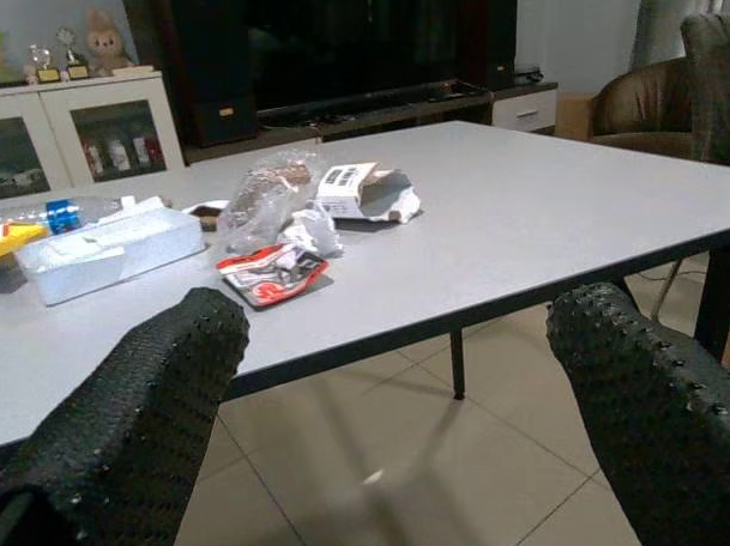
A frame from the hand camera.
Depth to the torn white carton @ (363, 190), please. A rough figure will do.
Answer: 46 cm
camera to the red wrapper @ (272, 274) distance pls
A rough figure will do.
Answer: 37 cm
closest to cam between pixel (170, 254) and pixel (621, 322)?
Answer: pixel (621, 322)
